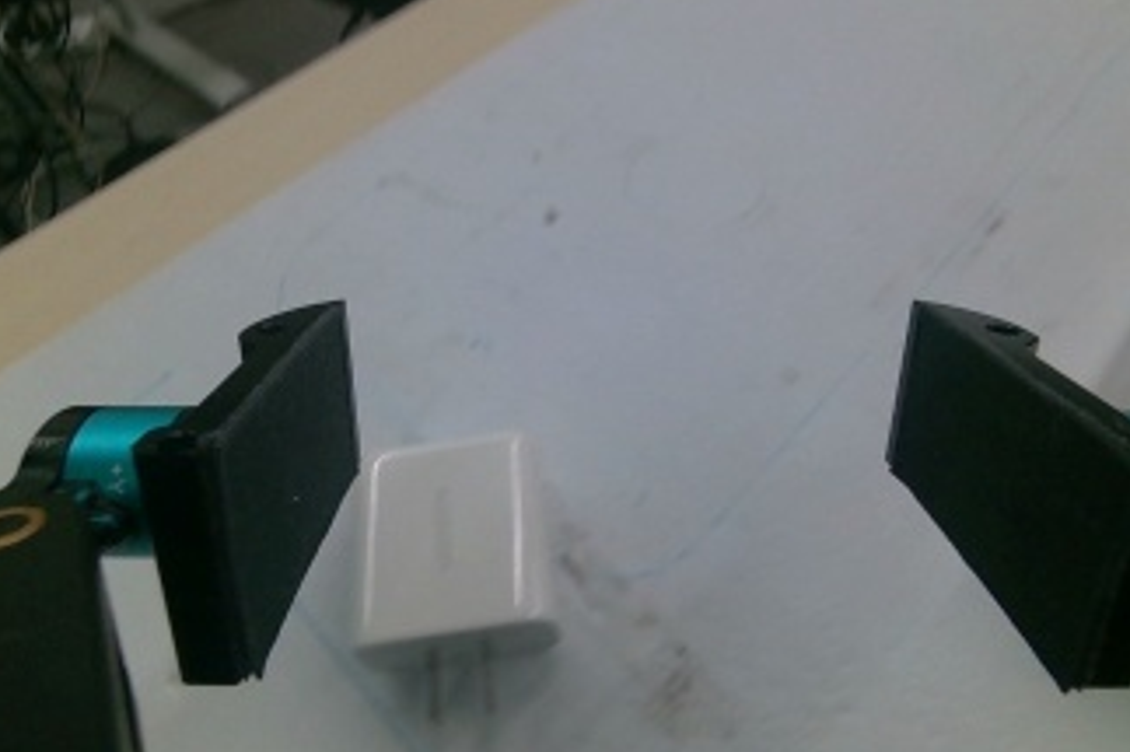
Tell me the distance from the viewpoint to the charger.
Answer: 171 mm
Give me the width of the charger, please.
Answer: 42 mm
